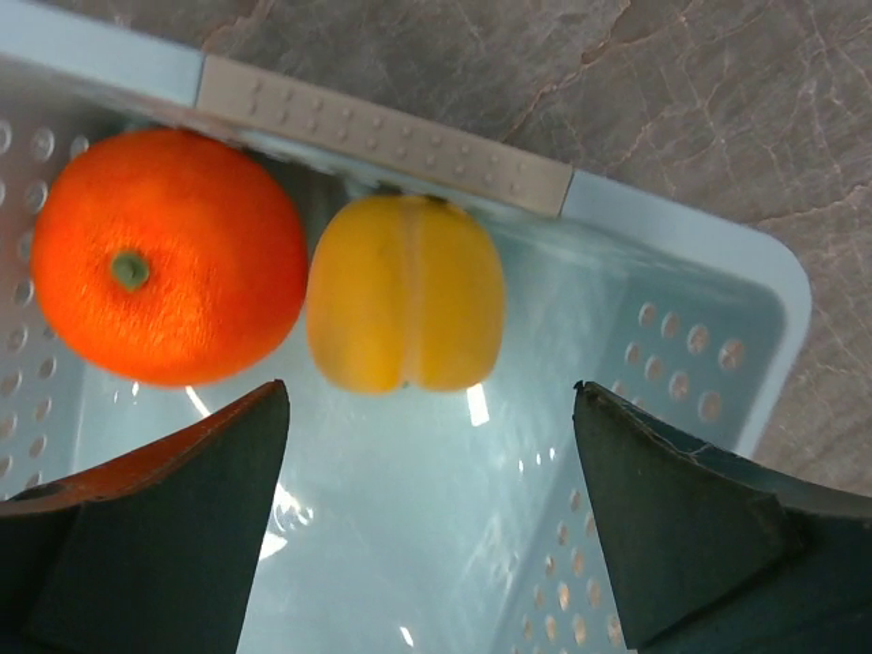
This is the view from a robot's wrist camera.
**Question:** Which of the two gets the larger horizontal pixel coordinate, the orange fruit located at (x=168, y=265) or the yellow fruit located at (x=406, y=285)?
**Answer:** The yellow fruit.

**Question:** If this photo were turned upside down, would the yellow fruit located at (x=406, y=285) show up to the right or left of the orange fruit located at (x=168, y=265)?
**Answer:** Left.

